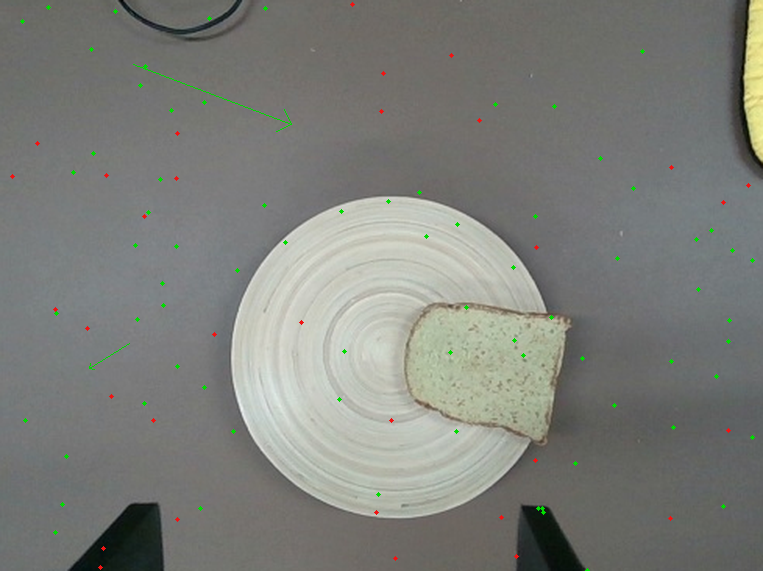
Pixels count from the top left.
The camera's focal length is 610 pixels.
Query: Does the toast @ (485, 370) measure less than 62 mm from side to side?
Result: no
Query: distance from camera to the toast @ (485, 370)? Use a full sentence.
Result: In camera coordinates, the toast @ (485, 370) has a depth of 555 mm.
